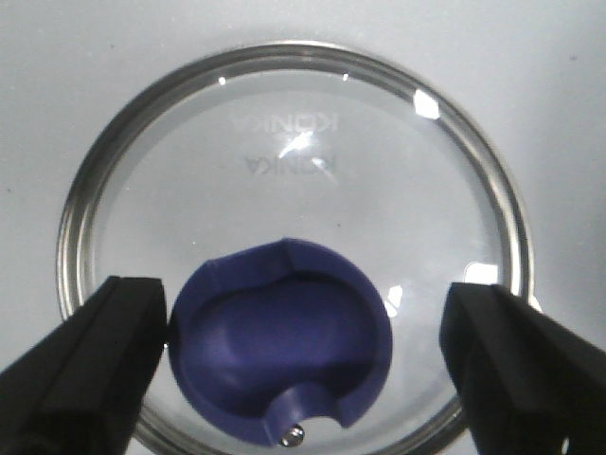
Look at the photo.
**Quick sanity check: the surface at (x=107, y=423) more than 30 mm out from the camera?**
Yes

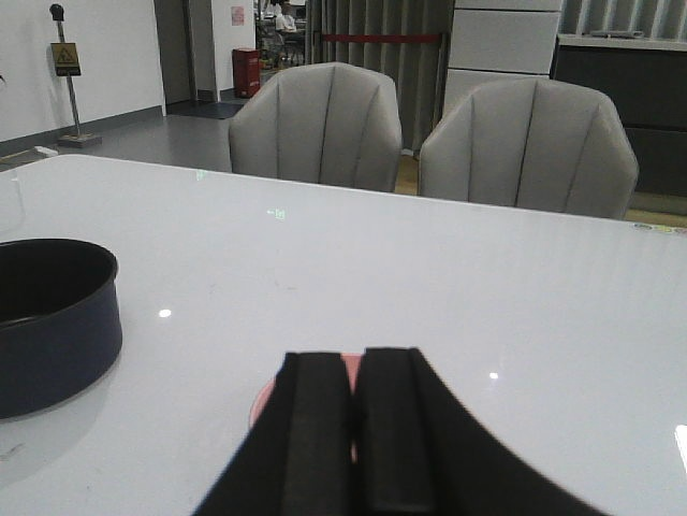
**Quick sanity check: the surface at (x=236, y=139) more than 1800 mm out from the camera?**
No

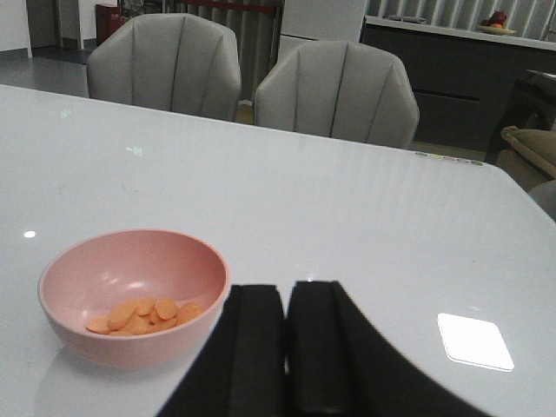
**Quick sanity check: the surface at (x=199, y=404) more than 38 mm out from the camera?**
Yes

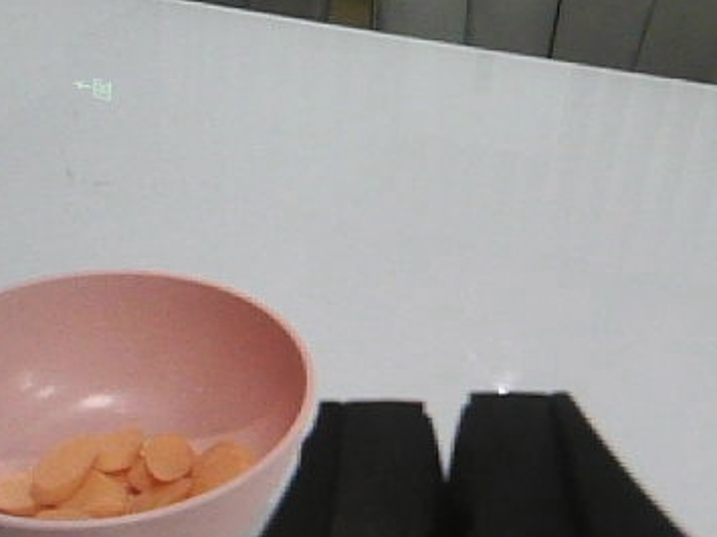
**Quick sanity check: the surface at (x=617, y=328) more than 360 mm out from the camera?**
Yes

